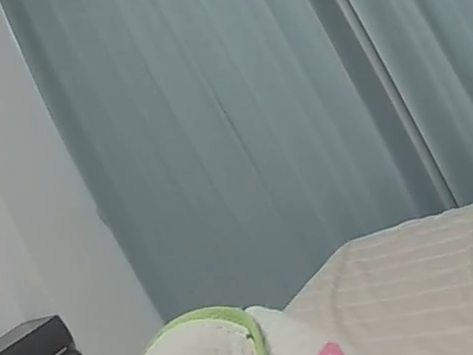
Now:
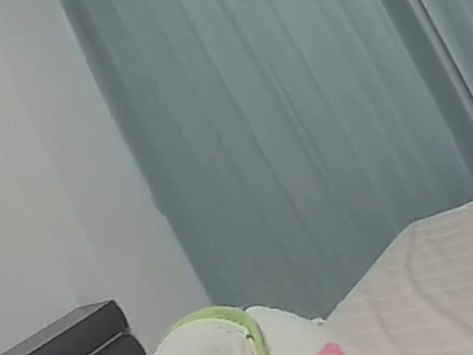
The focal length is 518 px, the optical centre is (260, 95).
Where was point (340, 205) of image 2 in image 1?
[280, 221]
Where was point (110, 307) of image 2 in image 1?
[54, 322]
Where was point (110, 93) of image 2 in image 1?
[54, 105]
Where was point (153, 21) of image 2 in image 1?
[94, 33]
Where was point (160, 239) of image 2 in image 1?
[106, 253]
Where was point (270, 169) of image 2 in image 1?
[210, 185]
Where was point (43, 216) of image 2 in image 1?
out of view
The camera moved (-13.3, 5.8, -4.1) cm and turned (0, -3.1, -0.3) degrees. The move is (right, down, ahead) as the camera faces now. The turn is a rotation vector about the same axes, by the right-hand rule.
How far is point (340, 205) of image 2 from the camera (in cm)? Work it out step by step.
Same point in image 1: (280, 221)
Lens distortion: small
Corrected for the turn = (280, 221) rotated by (0, 3.1, 0.3) degrees = (307, 222)
Disparity in x = 307 - 340 = -33 px
Pixels from centre = 307 - 260 = 47 px
Depth = (focal length × move right - pixels from centre × move ahead) / disparity = (518 × (-13.3) - 47 × (-4.1)) / (-33) = (-6889.4 - (-192.7)) / (-33) = -6696.7 / (-33) = 202.9 cm
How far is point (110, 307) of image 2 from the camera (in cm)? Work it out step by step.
Same point in image 1: (54, 322)
Lens distortion: too large to triangulate
Estimated depth ≈ 225.2 cm
